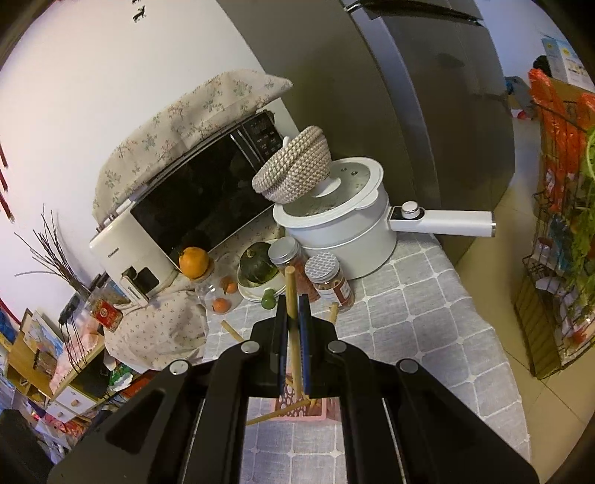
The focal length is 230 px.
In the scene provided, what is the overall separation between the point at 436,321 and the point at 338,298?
183 millimetres

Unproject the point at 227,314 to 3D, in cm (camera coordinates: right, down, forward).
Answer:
(-18.0, 18.4, 58.5)

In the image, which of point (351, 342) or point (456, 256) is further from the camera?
point (456, 256)

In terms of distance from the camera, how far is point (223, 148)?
525mm

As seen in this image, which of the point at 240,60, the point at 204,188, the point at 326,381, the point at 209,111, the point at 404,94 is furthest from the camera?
the point at 240,60

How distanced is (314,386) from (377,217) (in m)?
0.37

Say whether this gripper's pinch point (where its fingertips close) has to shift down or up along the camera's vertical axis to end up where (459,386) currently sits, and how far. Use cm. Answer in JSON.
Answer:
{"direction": "down", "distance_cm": 16.6}

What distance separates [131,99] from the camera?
578 millimetres

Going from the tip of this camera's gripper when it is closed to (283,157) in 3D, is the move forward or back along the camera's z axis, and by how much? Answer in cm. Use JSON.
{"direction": "forward", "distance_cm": 23.7}

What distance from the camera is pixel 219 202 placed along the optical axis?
579mm

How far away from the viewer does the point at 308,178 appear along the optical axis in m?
0.39

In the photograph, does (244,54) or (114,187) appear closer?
(114,187)

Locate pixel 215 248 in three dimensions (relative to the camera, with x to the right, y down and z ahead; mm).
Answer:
(-223, 5, 626)

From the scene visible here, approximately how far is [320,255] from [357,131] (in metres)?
0.40

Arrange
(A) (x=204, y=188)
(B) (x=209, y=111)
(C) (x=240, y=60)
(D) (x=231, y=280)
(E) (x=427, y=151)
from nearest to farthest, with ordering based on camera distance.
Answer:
(E) (x=427, y=151) < (B) (x=209, y=111) < (A) (x=204, y=188) < (D) (x=231, y=280) < (C) (x=240, y=60)

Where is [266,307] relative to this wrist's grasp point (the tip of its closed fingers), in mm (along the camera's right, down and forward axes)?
(-59, 92, 338)

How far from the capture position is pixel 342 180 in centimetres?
43.3

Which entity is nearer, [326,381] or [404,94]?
[326,381]

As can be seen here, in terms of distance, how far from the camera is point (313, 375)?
0.07 meters

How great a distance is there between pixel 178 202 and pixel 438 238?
27.82 inches

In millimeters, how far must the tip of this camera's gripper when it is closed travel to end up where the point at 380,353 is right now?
286

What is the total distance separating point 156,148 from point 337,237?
0.46 m

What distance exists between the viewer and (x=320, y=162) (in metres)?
0.39

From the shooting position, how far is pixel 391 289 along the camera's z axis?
410mm

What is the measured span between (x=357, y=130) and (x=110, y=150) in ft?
2.97

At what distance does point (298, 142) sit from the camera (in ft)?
1.20

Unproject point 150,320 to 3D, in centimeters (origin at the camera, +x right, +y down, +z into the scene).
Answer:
(-48.1, 24.8, 63.0)
